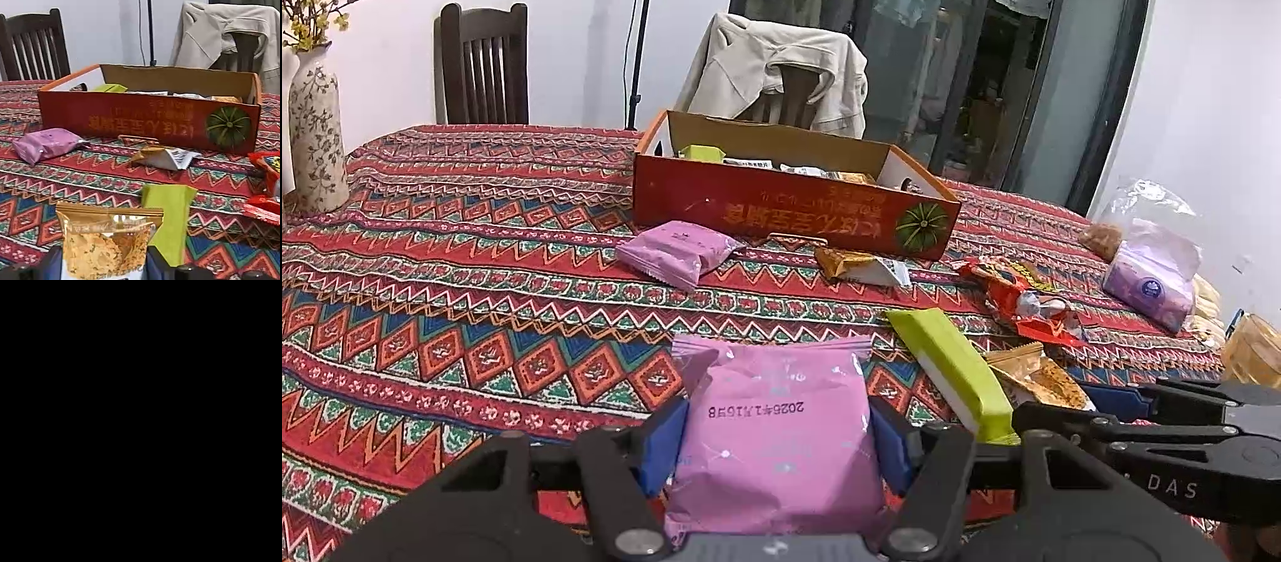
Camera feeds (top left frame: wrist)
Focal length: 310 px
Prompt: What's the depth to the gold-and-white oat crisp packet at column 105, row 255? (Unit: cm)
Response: 13

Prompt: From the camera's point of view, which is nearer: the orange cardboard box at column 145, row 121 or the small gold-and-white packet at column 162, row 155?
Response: small gold-and-white packet

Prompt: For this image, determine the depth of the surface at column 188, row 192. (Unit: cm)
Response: 28

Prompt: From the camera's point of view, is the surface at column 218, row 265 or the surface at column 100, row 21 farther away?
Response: surface at column 100, row 21

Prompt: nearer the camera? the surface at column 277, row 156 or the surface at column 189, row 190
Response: surface at column 189, row 190

